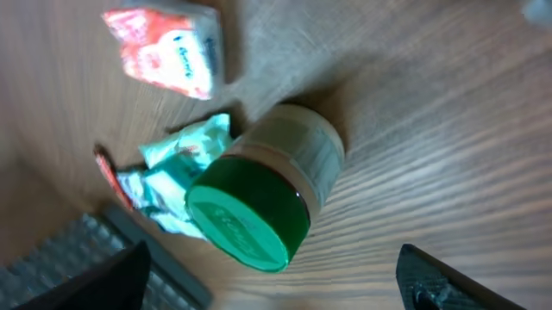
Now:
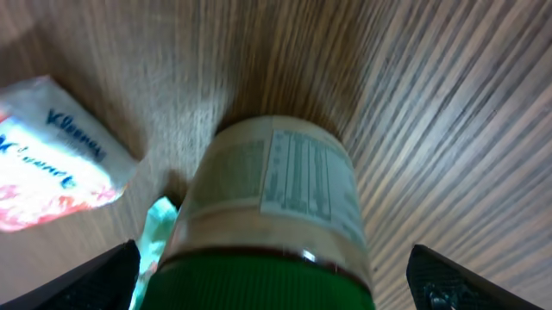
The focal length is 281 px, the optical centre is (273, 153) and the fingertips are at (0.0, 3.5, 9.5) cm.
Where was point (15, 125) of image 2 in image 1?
[194, 35]
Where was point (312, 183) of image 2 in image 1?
[318, 165]
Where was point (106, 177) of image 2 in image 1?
[209, 86]
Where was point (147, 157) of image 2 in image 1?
[232, 85]
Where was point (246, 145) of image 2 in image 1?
[299, 124]
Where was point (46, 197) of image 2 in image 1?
[170, 75]
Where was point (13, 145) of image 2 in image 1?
[181, 42]
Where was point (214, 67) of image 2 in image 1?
[310, 70]
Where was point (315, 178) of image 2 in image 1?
[321, 163]
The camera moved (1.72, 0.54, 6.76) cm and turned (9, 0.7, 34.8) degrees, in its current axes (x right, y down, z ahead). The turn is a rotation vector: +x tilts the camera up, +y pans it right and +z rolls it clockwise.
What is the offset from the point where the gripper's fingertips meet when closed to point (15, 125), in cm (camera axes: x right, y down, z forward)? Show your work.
In image 1: (194, 35)
Lens distortion: small
With the camera's turn undone = (194, 35) rotated by (-9, -0.7, -34.8) degrees = (154, 145)
Disparity in x = 154 − 15 = 139 px
Pixels from centre = 154 − 273 = -119 px
Depth = (focal length × move right − pixels from centre × move ahead) ÷ disparity = (281 × 1.72 − (-119) × 6.76) ÷ 139 = (483.32 − (-804.44)) ÷ 139 = 1287.76 ÷ 139 = 9.3 cm
Right of the camera ≈ -8.7 cm
Down from the camera ≈ -1.0 cm
From the fingertips = (right, down, depth) − fingertips = (-8.7, -1.0, 9.3) − (0.0, 3.5, 9.5) = (-8.7, -4.5, -0.2) cm
If I closed now, would that point be between the fingertips? no
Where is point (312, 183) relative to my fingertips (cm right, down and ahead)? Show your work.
In image 1: (318, 165)
Lens distortion: small
With the camera's turn undone = (318, 165) rotated by (-9, -0.7, -34.8) degrees = (327, 180)
Disparity in x = 327 − 312 = 15 px
Pixels from centre = 327 − 273 = 54 px
Depth = (focal length × move right − pixels from centre × move ahead) ÷ disparity = (281 × 1.72 − 54 × 6.76) ÷ 15 = (483.32 − 365.04) ÷ 15 = 118.28 ÷ 15 = 7.9 cm
Right of the camera = (x − centre x) × depth ÷ focal length = (312 − 273) × 7.9 ÷ 281 = 1.1 cm
Down from the camera = (y − centre y) × depth ÷ focal length = (183 − 153) × 7.9 ÷ 281 = 0.8 cm
From the fingertips = (right, down, depth) − fingertips = (1.1, 0.8, 7.9) − (0.0, 3.5, 9.5) = (1.1, -2.7, -1.6) cm
If I closed now, would that point be between the fingertips? no
